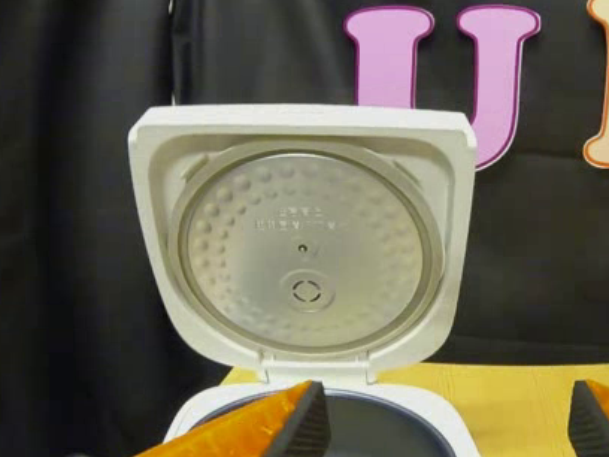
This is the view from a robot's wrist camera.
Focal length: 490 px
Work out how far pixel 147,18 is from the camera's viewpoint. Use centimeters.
about 65 cm

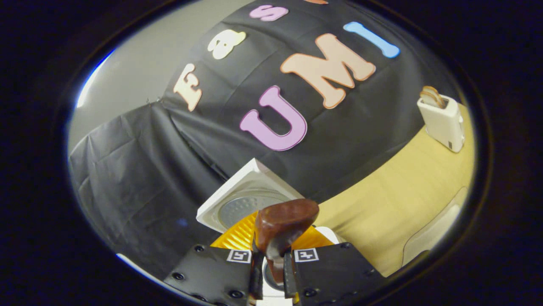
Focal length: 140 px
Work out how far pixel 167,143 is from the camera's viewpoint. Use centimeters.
about 65 cm

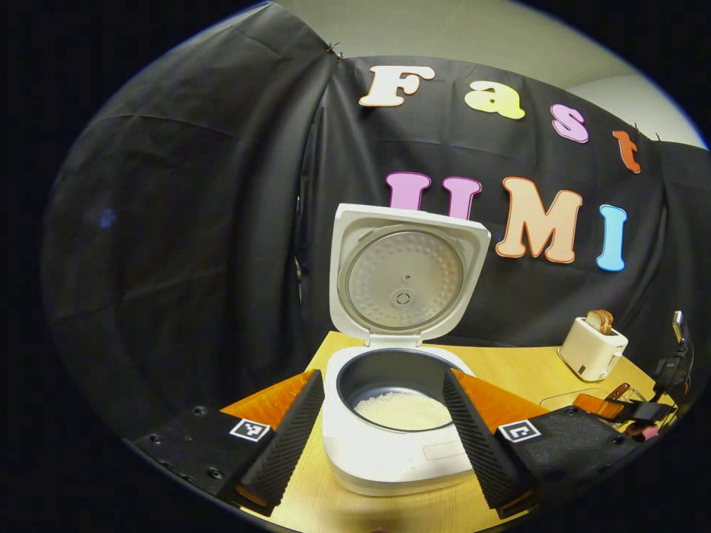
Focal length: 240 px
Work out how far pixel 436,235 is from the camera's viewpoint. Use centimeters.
about 30 cm

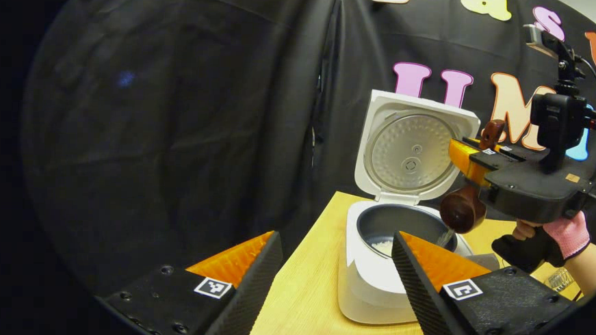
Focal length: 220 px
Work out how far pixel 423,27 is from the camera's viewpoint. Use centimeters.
about 56 cm

